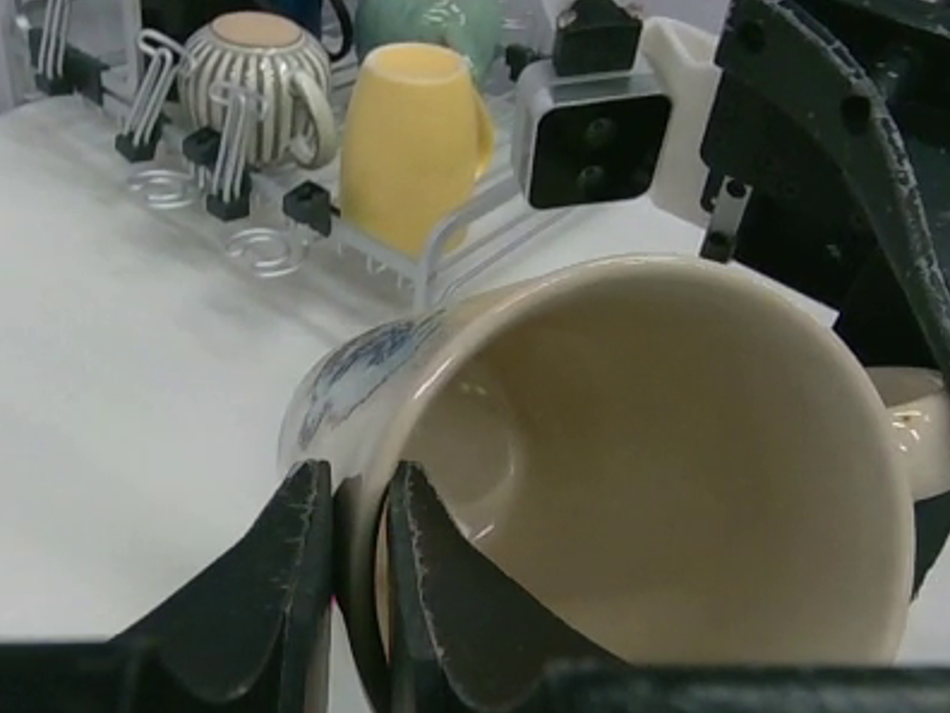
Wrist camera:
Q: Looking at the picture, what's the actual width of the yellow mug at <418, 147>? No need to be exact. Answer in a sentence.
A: A gripper closing on the yellow mug at <418, 147> needs an opening of about 8 centimetres.
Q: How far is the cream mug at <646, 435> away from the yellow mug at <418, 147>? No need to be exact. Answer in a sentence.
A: The vector from the cream mug at <646, 435> to the yellow mug at <418, 147> has a length of 35 centimetres.
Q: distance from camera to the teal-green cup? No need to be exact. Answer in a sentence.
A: The distance between the camera and the teal-green cup comes out to 65 centimetres.
